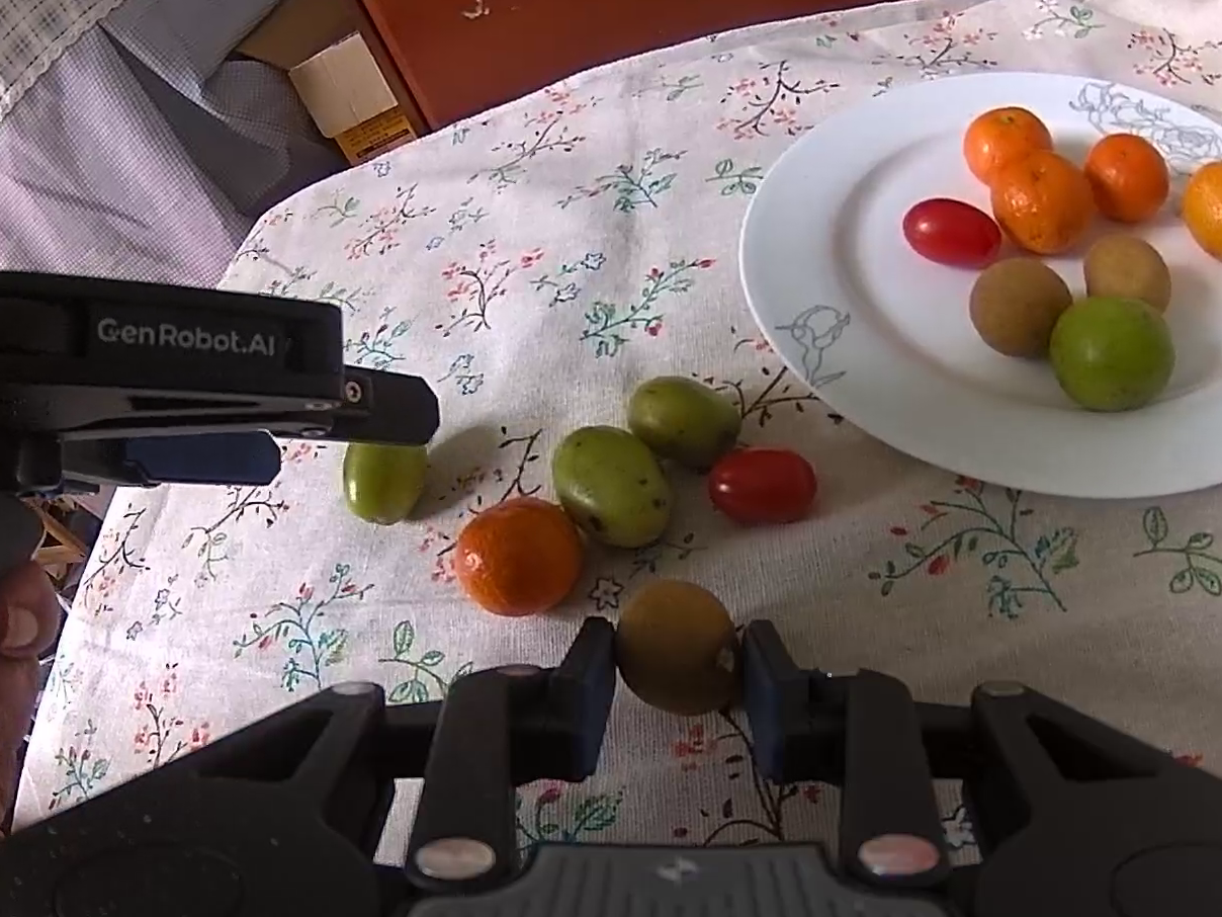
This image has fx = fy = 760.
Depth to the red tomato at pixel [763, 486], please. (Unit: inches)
It's about 7.2 in away.

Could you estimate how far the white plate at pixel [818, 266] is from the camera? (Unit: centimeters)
The white plate at pixel [818, 266] sits about 22.8 cm away.

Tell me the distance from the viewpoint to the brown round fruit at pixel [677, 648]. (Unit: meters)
Depth: 0.133 m.

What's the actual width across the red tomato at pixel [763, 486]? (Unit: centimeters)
Something like 1.9 cm.

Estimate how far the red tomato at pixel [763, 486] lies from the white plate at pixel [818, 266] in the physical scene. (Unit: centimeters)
About 8.4 cm, straight-line.

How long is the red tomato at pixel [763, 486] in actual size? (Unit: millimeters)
Around 28 mm long.

